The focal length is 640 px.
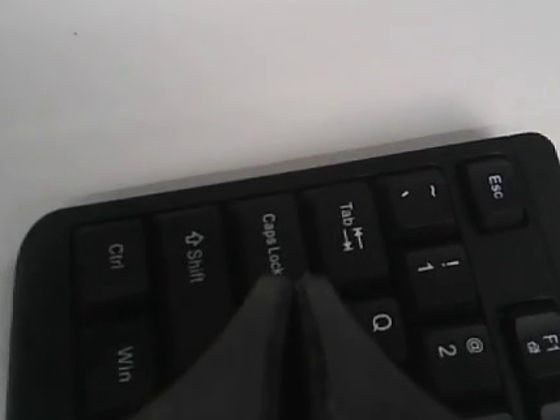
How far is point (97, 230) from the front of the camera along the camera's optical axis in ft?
0.52

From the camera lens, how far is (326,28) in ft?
0.64

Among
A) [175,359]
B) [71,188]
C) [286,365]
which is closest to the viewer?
[286,365]

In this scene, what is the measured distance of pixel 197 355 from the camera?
14.6 cm

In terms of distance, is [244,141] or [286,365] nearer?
[286,365]

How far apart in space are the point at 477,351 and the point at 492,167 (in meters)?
0.04

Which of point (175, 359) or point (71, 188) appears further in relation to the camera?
point (71, 188)

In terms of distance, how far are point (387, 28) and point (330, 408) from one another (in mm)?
150

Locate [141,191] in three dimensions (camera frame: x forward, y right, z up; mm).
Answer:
(179, -38, 5)

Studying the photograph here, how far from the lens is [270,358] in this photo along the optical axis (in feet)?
0.28

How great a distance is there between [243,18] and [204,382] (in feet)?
0.47

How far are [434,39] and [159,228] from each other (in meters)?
0.10

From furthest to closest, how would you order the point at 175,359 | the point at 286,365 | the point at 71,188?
1. the point at 71,188
2. the point at 175,359
3. the point at 286,365

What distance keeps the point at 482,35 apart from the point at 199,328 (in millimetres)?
124

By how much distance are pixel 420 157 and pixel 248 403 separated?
0.345ft

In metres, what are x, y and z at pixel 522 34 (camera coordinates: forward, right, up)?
(0.197, 0.075, 0.054)

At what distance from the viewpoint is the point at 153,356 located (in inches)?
5.78

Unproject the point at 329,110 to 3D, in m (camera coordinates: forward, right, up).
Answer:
(0.188, 0.015, 0.029)

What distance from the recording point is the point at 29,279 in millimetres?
157

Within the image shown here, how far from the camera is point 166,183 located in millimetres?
180

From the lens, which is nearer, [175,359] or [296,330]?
[296,330]

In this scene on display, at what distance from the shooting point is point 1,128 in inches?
7.24

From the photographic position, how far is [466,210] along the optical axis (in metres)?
0.16
